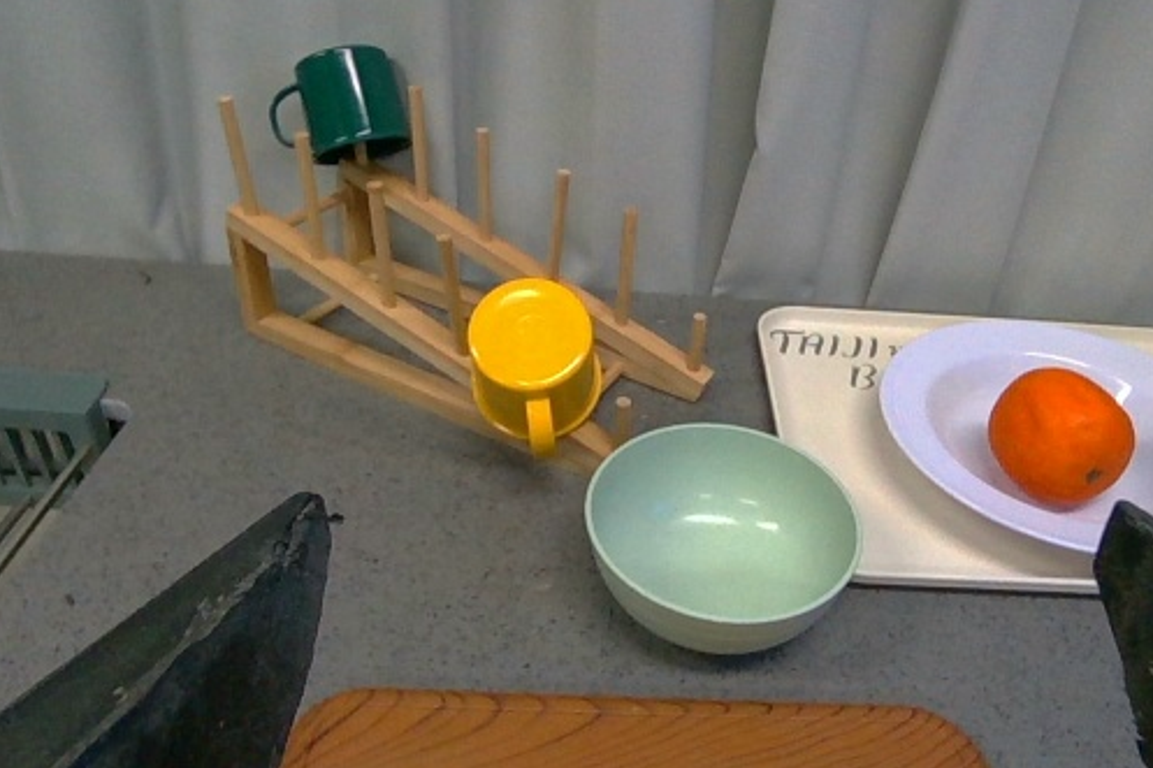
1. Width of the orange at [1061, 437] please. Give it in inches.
My estimate is 3.1 inches.
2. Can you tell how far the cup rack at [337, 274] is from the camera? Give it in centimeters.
Approximately 59.1 centimeters.
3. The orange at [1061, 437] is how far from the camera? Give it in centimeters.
Looks like 51.9 centimeters.
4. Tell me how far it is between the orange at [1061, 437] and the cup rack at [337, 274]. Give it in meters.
About 0.446 meters, straight-line.
